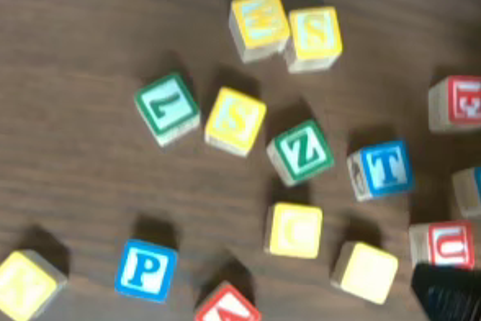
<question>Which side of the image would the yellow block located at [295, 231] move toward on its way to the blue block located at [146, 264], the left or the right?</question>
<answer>left</answer>
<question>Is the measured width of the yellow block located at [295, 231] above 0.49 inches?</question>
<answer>yes</answer>
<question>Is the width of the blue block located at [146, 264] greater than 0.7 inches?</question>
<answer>yes</answer>
